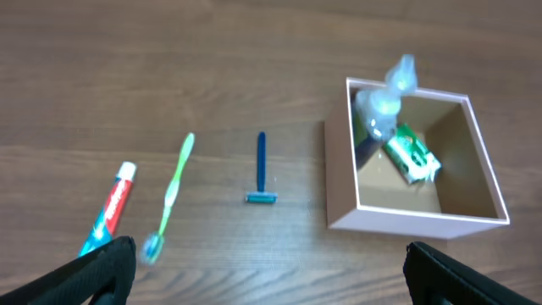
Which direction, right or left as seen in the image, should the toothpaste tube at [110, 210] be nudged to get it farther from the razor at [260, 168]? left
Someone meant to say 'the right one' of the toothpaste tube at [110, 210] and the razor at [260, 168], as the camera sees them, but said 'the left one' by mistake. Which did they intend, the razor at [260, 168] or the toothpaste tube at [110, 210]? the razor
